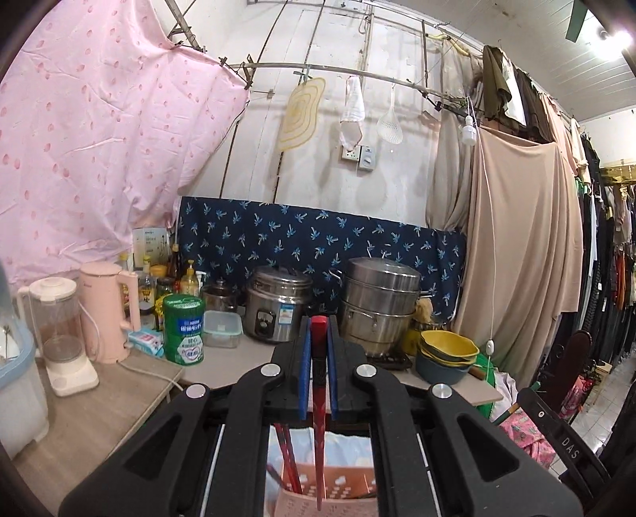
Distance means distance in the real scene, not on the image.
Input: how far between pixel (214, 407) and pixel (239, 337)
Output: 781 millimetres
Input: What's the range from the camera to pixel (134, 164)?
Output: 664 millimetres
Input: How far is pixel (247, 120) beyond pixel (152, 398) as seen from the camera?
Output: 739 millimetres
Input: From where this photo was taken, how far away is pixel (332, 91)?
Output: 1119 millimetres
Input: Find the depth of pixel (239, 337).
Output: 769 millimetres
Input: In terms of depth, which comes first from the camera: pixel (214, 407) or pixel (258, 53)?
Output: pixel (214, 407)
